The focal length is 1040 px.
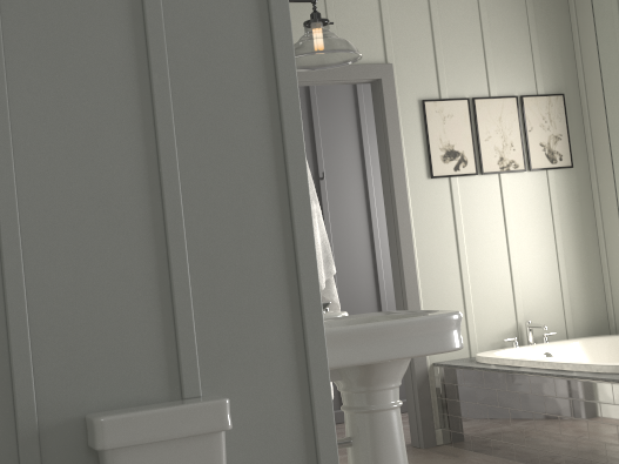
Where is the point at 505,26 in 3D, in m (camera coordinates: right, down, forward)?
(1.19, -1.25, 6.33)

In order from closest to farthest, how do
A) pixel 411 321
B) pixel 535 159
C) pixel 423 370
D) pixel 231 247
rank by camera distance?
pixel 231 247, pixel 411 321, pixel 423 370, pixel 535 159

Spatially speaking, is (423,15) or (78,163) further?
(423,15)

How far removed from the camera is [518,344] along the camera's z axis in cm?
610

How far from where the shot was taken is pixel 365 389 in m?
3.12

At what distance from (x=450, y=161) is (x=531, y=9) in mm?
1135

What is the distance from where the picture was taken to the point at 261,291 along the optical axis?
2.65 m

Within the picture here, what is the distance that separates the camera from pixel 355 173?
7321 mm

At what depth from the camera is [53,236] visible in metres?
2.46

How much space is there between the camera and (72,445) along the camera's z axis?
2437 millimetres

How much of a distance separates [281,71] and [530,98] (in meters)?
3.92

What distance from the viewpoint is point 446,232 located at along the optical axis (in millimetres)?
6065

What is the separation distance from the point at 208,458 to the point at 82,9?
44.4 inches

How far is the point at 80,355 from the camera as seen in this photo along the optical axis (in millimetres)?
2460

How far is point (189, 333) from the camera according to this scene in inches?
101

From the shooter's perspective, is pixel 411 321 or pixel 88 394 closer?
pixel 88 394

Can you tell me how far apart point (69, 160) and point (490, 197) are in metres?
4.06

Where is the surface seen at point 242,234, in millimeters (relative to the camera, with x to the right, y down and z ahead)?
(-171, 6, 2639)

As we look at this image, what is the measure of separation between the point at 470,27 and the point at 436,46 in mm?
276

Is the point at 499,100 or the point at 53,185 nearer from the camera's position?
the point at 53,185

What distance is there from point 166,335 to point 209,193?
14.7 inches

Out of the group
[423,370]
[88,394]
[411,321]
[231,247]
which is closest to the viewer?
[88,394]

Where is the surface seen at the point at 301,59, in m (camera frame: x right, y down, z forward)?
(-0.02, -0.49, 2.96)
